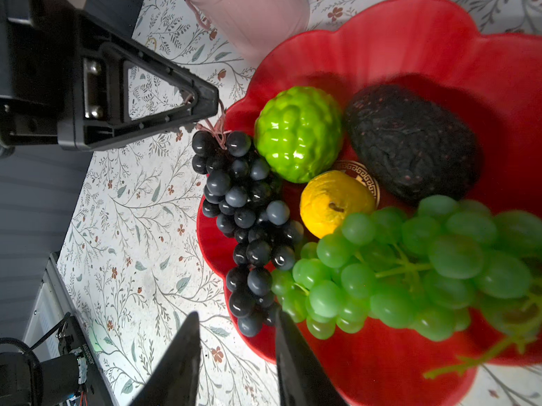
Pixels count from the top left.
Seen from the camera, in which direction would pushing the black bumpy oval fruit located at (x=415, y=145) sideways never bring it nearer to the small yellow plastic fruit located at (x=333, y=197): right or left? Right
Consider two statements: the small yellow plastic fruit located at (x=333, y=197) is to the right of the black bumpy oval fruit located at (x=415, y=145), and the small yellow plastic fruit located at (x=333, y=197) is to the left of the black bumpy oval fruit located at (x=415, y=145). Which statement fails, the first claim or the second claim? The first claim
